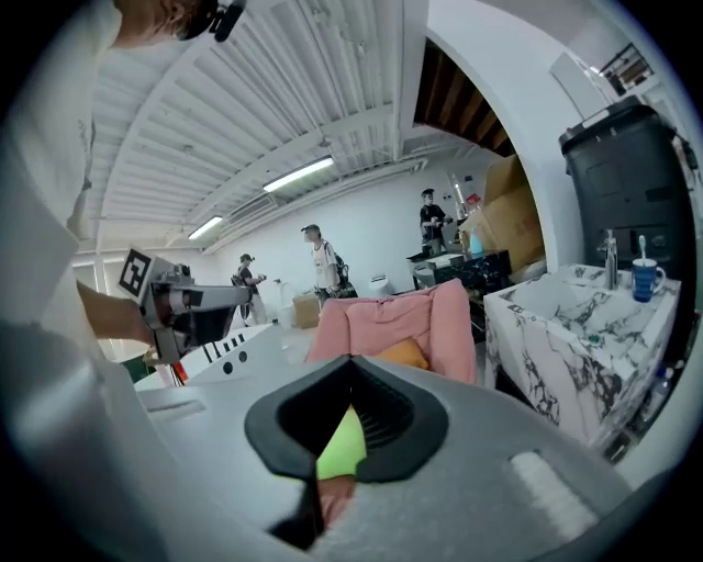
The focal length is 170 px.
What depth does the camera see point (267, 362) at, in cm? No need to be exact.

153 centimetres

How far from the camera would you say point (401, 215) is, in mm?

3236 millimetres

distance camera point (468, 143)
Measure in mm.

2271 millimetres

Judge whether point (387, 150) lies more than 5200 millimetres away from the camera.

nope

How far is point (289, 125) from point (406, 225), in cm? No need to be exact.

267 centimetres

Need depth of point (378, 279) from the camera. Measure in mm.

3345 millimetres

